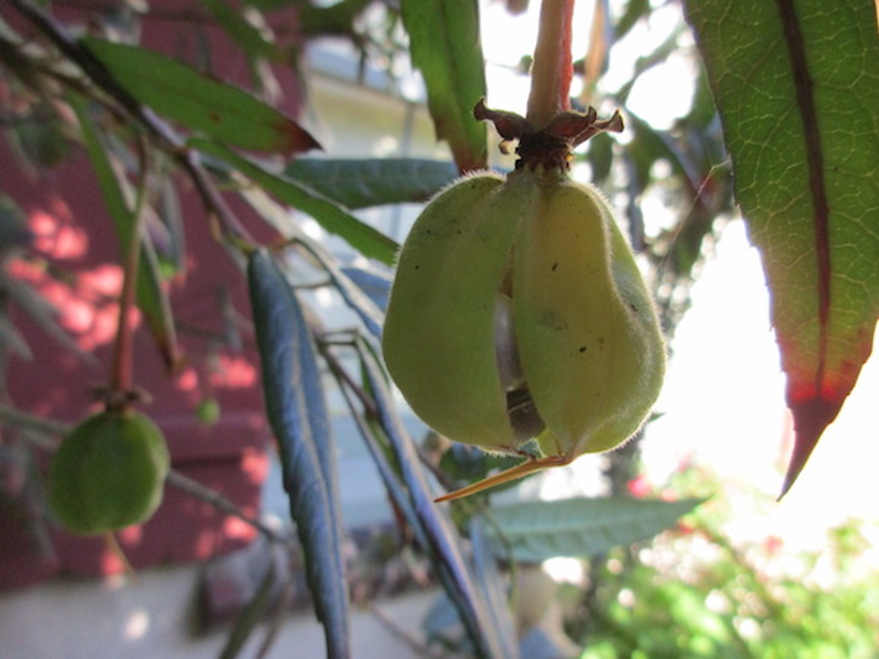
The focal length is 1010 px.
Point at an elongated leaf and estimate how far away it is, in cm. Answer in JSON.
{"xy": [123, 229], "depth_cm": 15.8}
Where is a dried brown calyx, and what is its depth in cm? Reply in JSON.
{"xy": [548, 135], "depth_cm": 7.6}
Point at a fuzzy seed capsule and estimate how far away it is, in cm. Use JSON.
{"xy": [523, 319], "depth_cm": 7.3}
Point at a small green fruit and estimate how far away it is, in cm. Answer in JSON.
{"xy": [109, 473], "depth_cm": 13.0}
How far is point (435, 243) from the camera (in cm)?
7.6
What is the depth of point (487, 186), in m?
0.079
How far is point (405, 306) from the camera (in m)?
0.074
